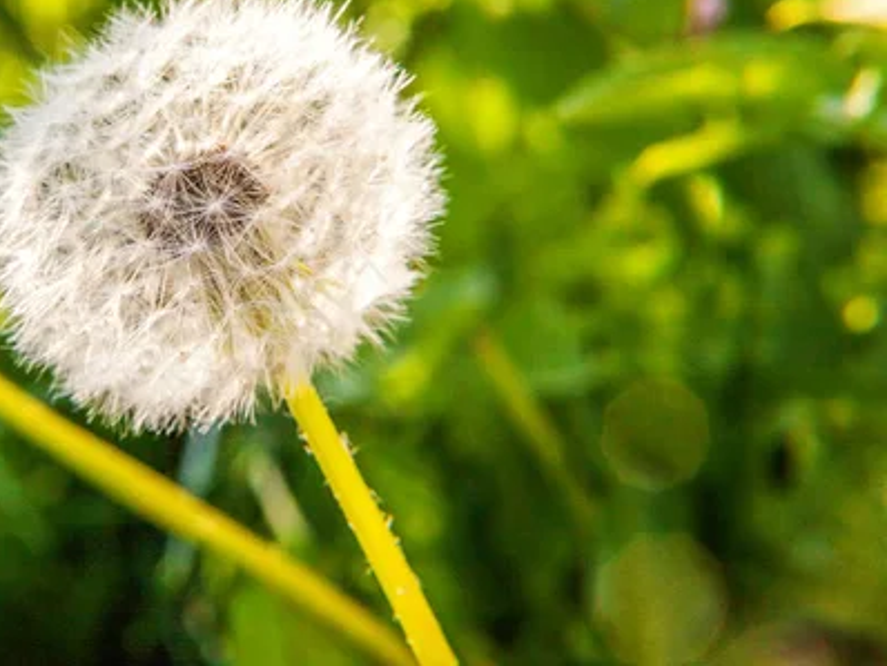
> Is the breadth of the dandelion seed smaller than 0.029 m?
no
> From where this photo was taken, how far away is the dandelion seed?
approx. 0.210 m
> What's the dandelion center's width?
approx. 0.011 m
